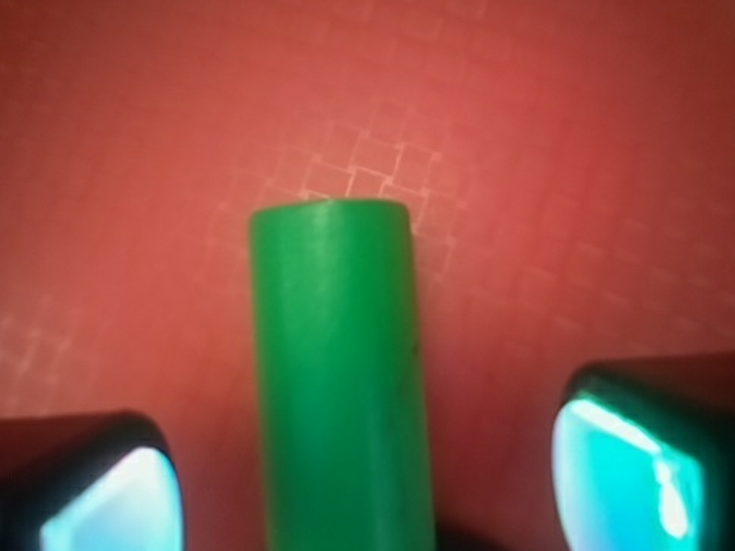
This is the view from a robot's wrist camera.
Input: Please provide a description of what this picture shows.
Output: The picture shows a green cylinder against a red surface with a faint woven pattern, with a dark-edged, glossy gripper finger at each lower corner.
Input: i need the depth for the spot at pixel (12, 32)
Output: That's 11.8 cm.
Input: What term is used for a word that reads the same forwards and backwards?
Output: Such a word is called a palindrome.
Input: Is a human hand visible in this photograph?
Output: No, there is no human hand visible in the photograph.
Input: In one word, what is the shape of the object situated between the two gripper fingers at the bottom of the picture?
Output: Cylinder
